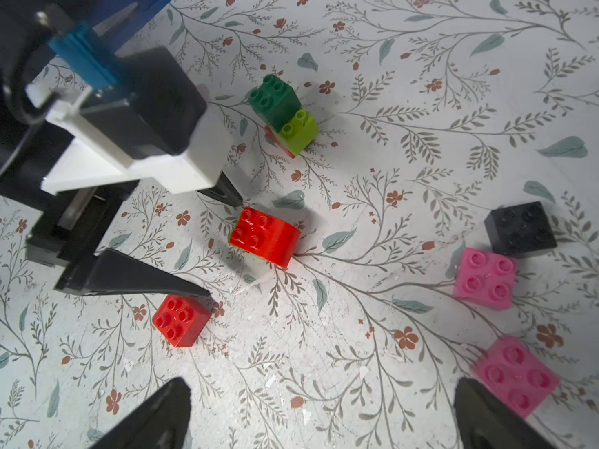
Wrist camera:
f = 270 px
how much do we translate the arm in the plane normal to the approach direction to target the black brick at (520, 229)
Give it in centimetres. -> Right: 13.1 cm, then up: 1.0 cm
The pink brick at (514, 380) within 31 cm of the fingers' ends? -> Yes
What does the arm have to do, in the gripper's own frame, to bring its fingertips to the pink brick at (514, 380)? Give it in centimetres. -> Right: 11.0 cm, then down: 5.4 cm, then forward: 4.8 cm
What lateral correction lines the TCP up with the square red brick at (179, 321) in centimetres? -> Left: 12.5 cm
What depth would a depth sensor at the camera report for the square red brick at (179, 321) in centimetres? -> 23.2 cm
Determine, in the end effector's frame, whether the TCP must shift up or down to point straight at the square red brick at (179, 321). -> Down
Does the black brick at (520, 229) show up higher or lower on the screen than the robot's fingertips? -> Higher
